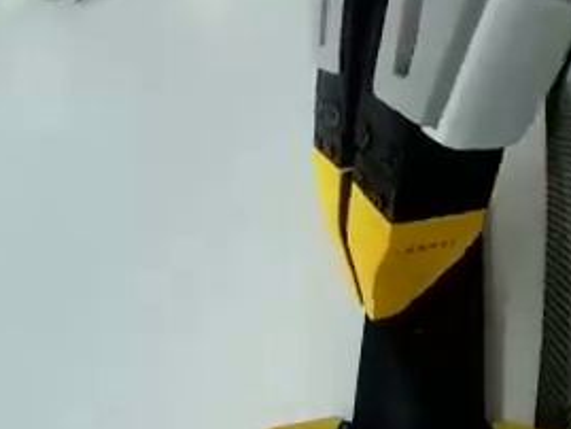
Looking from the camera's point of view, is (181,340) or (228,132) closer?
(181,340)

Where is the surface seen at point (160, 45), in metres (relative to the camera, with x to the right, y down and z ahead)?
(-0.103, -0.125, 0.321)

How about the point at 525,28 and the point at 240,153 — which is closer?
the point at 525,28

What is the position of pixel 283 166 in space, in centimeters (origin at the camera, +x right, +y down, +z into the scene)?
(-0.1, -2.2, 20.7)

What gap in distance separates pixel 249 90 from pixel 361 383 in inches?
7.19

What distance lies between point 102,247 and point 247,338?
0.092 m

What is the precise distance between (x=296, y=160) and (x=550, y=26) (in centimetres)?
15.4

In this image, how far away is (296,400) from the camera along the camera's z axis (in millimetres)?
139

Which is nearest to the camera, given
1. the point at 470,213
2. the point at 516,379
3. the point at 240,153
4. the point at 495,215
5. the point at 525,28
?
the point at 525,28

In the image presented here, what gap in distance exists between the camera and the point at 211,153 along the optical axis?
22.5cm

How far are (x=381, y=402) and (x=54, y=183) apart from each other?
22.5 cm

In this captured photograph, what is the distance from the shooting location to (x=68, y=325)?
181 mm

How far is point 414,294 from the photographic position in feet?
0.386

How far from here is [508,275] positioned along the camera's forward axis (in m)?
0.144

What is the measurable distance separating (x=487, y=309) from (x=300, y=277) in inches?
2.73

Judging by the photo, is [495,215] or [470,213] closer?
[470,213]

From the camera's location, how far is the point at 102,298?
0.185 metres

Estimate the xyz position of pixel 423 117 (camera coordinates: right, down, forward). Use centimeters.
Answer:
(2.4, -1.7, 7.6)

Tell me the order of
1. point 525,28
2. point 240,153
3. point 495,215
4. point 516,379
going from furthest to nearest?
point 240,153, point 495,215, point 516,379, point 525,28

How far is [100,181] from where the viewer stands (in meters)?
0.234

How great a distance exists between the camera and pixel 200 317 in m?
0.168

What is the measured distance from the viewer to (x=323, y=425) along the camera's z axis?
0.343 ft

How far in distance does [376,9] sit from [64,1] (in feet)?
1.843
